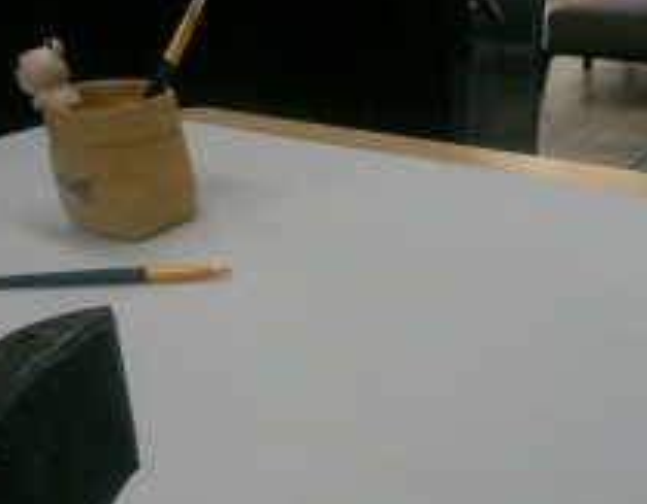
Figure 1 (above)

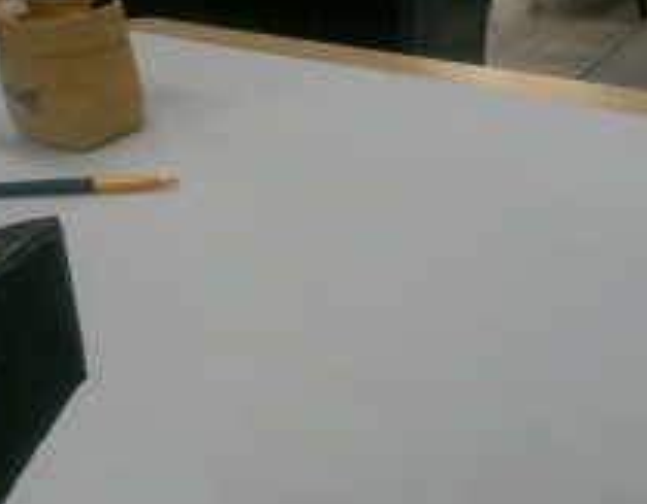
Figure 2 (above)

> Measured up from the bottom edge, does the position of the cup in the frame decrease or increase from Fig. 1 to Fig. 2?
increase
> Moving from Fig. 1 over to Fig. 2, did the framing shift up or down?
down
